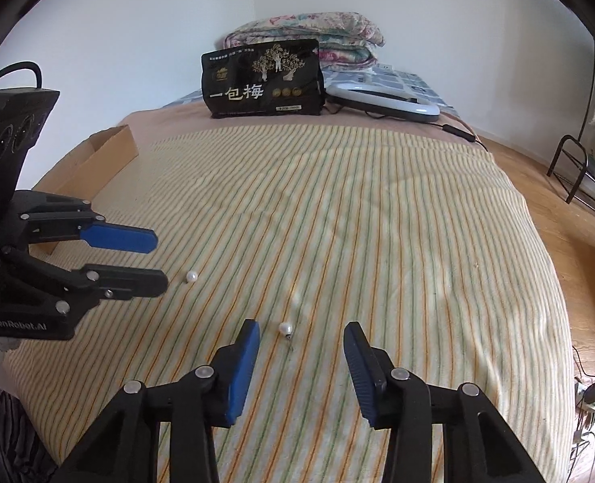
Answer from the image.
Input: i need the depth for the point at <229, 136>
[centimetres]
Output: about 35.5cm
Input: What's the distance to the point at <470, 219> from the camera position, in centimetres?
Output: about 20.2cm
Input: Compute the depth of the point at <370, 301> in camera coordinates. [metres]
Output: about 0.154m
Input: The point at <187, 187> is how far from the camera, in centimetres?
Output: about 26.0cm
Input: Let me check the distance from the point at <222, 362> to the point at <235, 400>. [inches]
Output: about 0.6in
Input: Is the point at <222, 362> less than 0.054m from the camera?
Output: no
